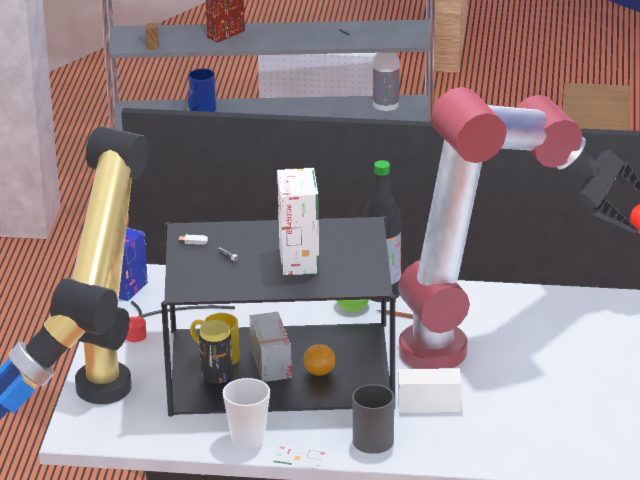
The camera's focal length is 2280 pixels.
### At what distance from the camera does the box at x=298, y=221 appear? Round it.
Close to 418 cm.

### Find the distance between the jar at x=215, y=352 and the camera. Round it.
I'd say 432 cm.

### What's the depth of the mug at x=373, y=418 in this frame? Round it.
About 414 cm from the camera.

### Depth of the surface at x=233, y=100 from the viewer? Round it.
603 cm from the camera.

